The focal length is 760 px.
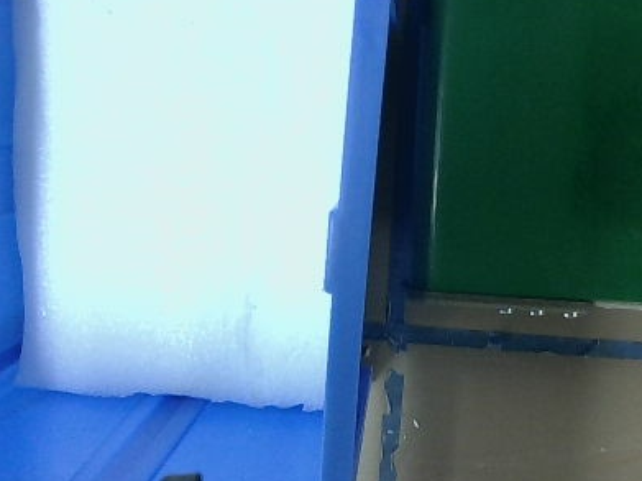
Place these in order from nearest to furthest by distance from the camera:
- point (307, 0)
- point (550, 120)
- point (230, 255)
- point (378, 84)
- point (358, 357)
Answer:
point (378, 84)
point (358, 357)
point (550, 120)
point (307, 0)
point (230, 255)

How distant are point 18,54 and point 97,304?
12.7 centimetres

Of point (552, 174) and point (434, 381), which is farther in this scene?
point (434, 381)

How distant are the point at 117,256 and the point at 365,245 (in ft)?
0.540

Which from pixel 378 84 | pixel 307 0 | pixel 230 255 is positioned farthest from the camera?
pixel 230 255

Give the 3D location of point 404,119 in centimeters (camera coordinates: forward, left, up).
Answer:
(34.8, -3.9, 5.6)

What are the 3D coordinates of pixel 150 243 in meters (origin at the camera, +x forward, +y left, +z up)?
(0.381, 0.084, -0.001)

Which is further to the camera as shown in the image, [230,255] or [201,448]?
[230,255]

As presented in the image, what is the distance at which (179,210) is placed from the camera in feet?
1.236

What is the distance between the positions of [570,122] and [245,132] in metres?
0.151

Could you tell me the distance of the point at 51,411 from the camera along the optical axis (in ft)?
1.266

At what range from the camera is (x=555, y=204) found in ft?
1.037

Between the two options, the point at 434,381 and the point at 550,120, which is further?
the point at 434,381

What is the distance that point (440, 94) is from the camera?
1.033 feet

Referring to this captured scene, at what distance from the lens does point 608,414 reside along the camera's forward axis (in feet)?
1.320

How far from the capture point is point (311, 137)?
14.33 inches

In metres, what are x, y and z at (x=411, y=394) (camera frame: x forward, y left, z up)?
(0.413, -0.049, -0.084)

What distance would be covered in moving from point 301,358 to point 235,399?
1.58 inches

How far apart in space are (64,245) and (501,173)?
21.6cm

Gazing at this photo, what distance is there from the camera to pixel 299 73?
1.179 ft

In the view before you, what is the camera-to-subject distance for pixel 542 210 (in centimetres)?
31.7

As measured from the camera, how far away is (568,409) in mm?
404

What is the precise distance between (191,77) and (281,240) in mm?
89
